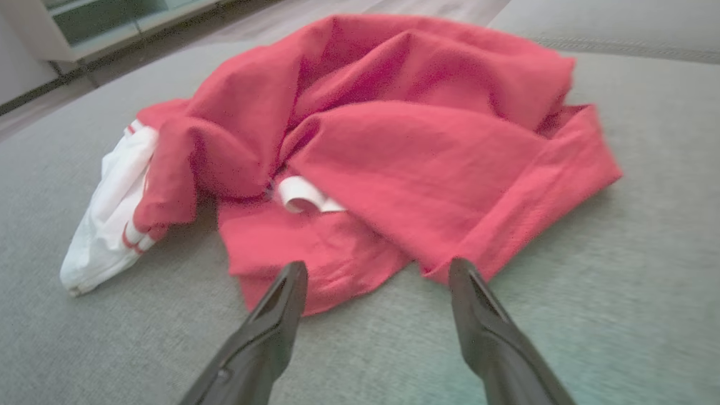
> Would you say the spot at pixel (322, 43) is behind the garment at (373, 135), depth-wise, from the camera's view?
yes
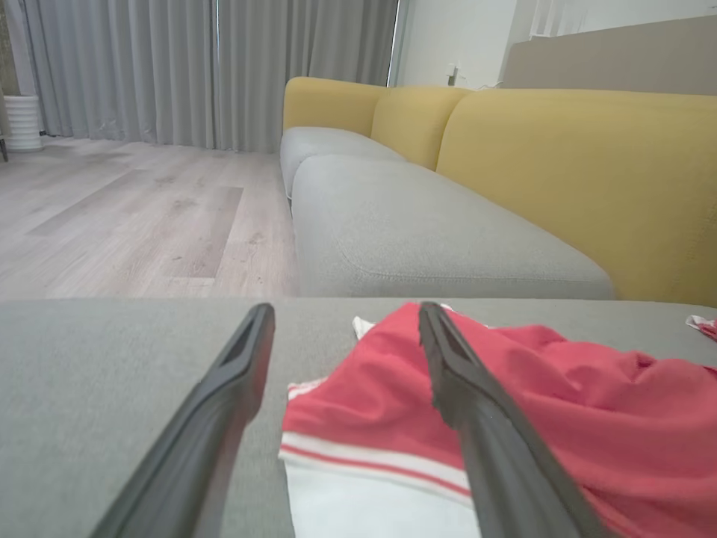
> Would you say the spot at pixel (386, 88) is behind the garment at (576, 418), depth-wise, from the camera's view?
yes
